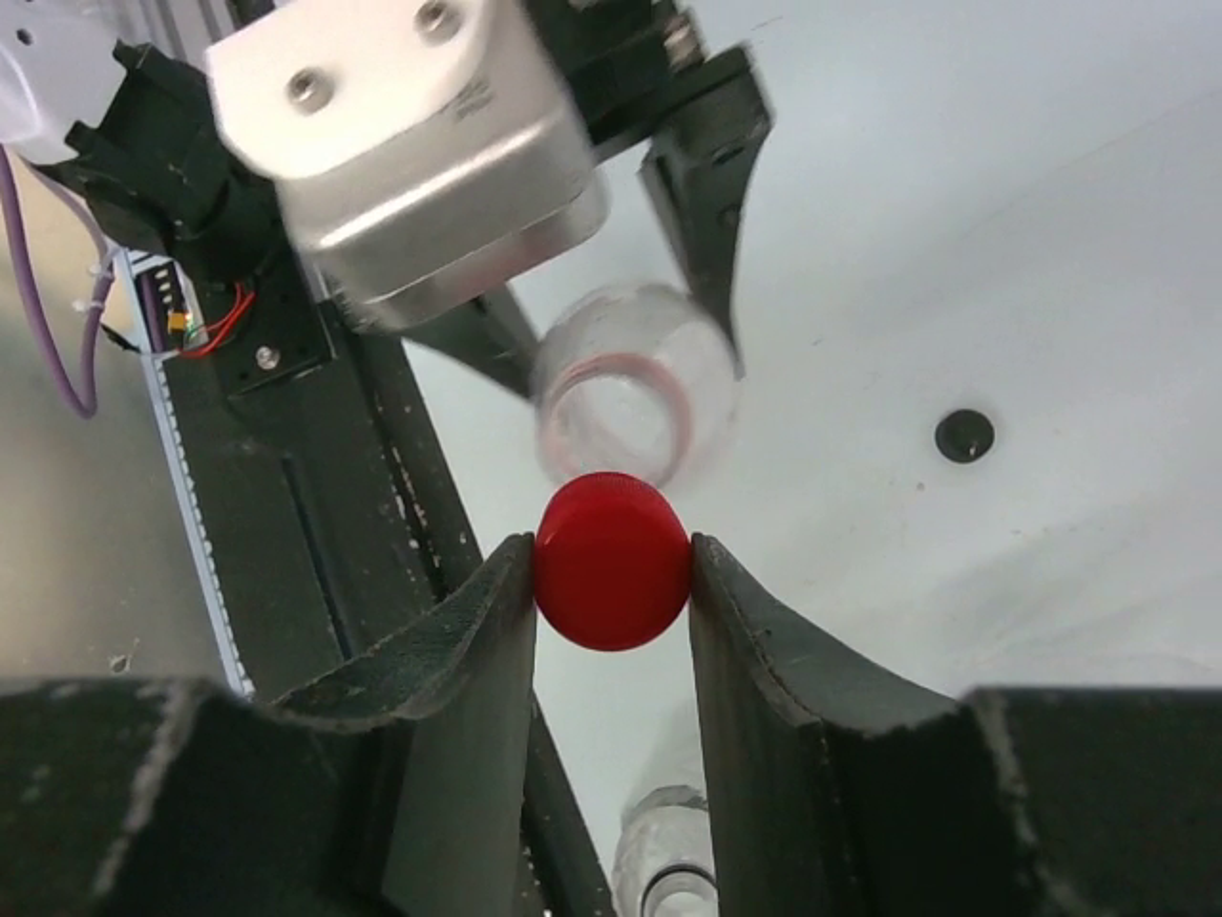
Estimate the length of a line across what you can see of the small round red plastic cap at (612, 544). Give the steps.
True size ≈ 3.2 cm
Edge pixels: (612, 474), (612, 650)
Size in the image = 650 − 474 = 176 px
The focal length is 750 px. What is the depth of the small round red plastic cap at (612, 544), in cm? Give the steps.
Depth = focal length × true size ÷ size in the image = 750 × 3.2 ÷ 176 = 13.6 cm
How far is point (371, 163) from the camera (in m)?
0.10
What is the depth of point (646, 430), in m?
0.16
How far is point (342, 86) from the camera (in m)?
0.10
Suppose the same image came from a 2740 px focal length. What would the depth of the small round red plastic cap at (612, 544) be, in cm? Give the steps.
Depth = focal length × true size ÷ size in the image = 2740 × 3.2 ÷ 176 = 49.8 cm
